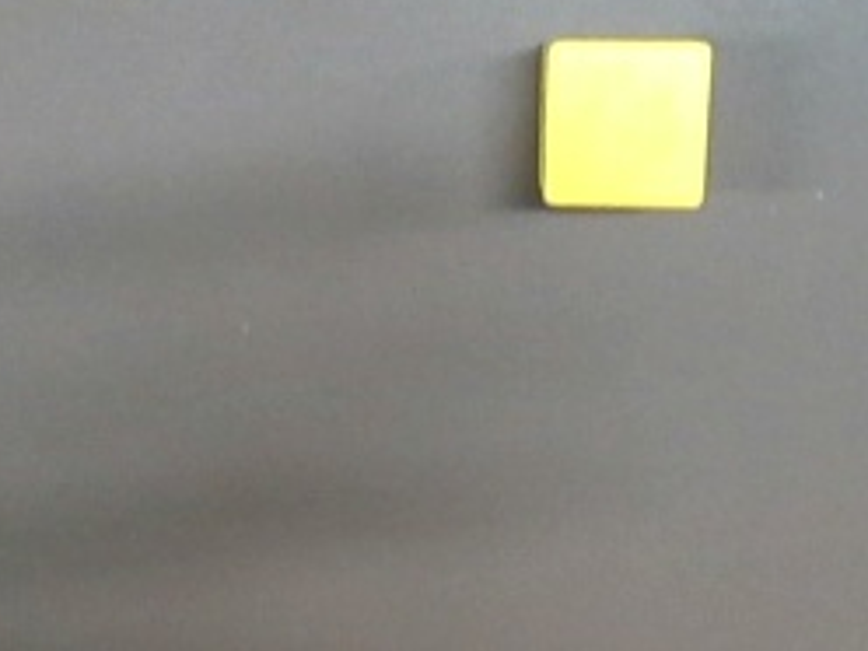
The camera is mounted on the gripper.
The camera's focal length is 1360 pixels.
**Question:** Planning a pinch grasp: is the small yellow block narrower than the 3.2 inches finger gap? Reply YES or NO.
**Answer:** YES

